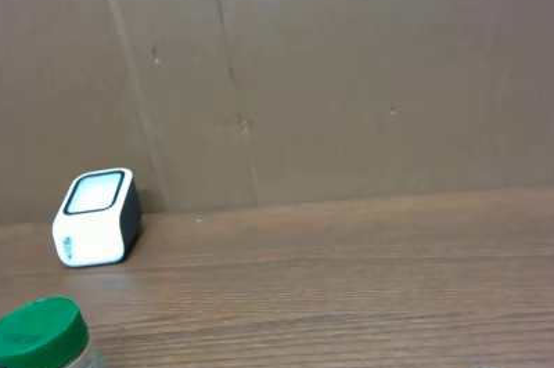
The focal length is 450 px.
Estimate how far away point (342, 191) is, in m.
0.623
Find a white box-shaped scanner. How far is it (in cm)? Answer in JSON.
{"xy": [96, 227], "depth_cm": 54.9}
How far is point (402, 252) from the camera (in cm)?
47.6
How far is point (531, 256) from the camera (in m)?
0.431
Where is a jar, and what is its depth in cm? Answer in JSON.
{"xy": [40, 345], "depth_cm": 29.4}
